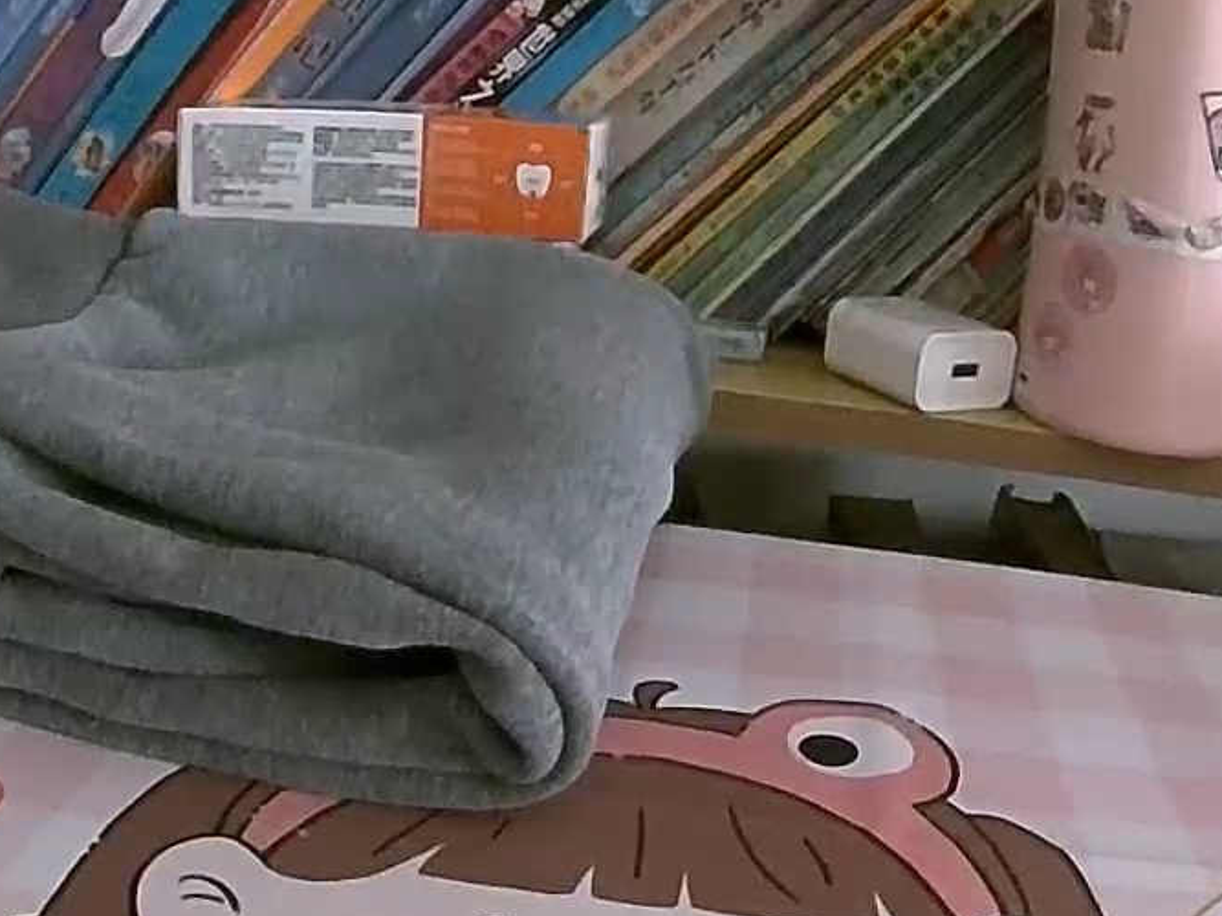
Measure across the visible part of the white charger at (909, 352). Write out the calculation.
Physical size ≈ 6.6 cm
Edge pixels: (824, 324), (1012, 386)
Size in pixels = √((1012 − 824)² + (386 − 324)²) = 198 px
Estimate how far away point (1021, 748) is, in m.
0.31
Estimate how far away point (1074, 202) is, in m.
0.39
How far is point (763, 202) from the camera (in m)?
0.47
